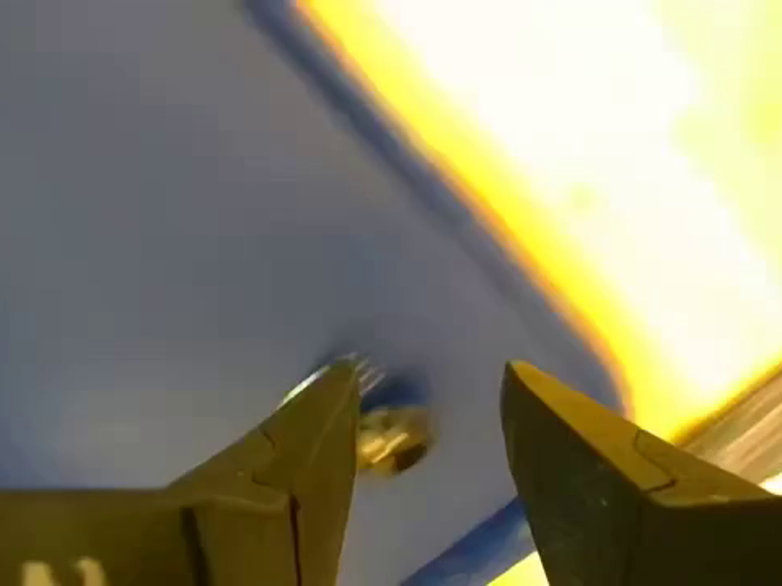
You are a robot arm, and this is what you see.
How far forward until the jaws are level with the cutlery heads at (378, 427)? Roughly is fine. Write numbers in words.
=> Fifteen centimetres
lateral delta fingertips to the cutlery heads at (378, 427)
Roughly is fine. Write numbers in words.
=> Left one centimetre
